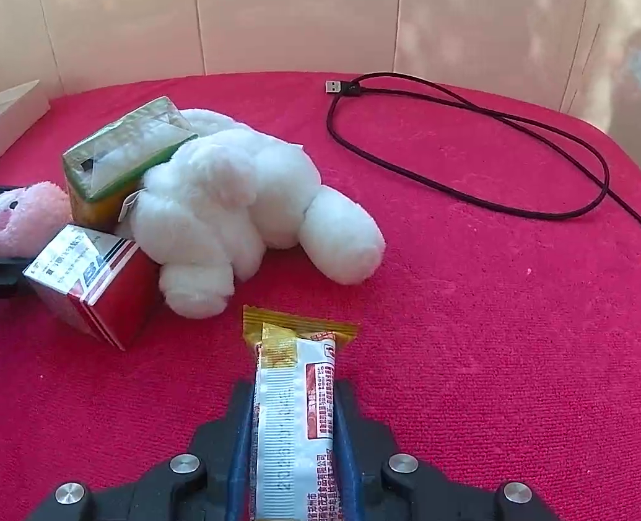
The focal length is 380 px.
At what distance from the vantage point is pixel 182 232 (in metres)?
0.125

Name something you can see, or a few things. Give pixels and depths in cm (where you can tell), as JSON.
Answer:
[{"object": "table", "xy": [511, 393], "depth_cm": 12.6}, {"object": "black USB cable", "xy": [480, 170]}, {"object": "yellow-and-white snack bar", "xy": [295, 448], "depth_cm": 9.0}, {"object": "white plush toy", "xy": [245, 207], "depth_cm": 13.7}]

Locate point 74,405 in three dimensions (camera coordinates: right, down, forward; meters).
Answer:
(-0.095, 0.054, 0.118)

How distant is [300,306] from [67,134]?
11.83 inches

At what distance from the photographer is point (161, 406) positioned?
0.398ft

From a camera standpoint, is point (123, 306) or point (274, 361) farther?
point (123, 306)

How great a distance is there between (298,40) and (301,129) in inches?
5.84

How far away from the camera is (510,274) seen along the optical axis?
16.8 cm

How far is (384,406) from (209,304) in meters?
0.072

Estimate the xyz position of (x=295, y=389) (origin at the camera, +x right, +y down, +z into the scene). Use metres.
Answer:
(-0.007, 0.036, 0.103)

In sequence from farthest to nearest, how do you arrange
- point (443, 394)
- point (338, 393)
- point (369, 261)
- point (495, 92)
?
1. point (495, 92)
2. point (369, 261)
3. point (443, 394)
4. point (338, 393)

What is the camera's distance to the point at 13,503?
0.279ft

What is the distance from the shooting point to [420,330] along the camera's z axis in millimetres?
147

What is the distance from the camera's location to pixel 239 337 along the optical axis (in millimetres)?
143

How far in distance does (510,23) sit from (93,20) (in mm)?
438

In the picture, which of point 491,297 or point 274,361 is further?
point 491,297

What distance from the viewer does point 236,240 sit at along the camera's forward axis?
0.454 feet

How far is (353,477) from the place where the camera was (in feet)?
0.228
